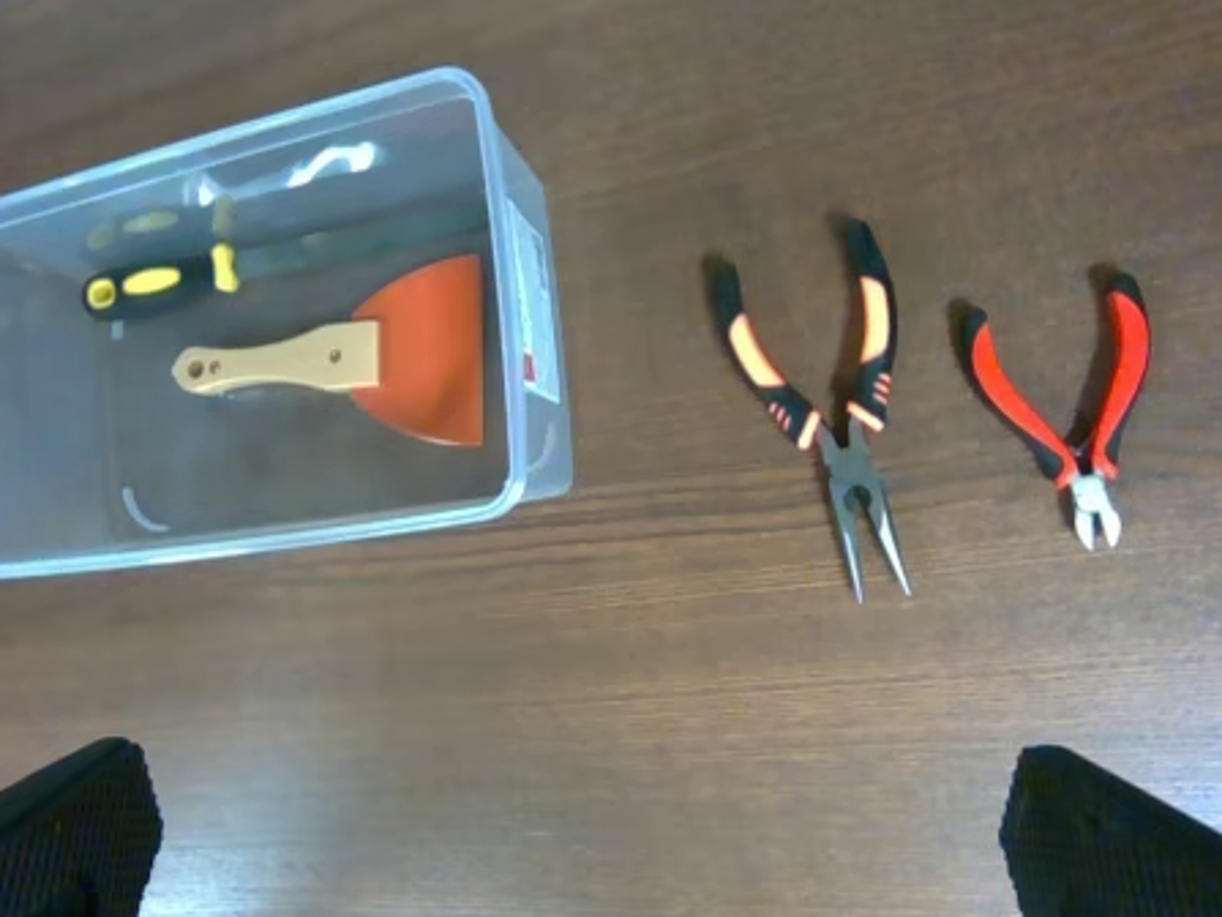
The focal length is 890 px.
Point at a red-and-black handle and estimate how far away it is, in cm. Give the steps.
Position in the image: (789, 408)
Endpoints: (712, 275), (808, 443)
Size in the image = √((808 - 712)² + (443 - 275)²) = 193 px
True size ≈ 9.2 cm
Distance from the camera = focal length × true size / size in the image = 890 × 9.2 / 193 = 42.4 cm
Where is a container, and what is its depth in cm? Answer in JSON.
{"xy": [105, 470], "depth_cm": 52.9}
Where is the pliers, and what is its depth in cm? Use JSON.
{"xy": [855, 481], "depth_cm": 38.7}
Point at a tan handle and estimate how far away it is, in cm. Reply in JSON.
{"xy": [328, 358], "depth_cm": 46.2}
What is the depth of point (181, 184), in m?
0.417
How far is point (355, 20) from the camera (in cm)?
49.0
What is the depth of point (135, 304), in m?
0.503
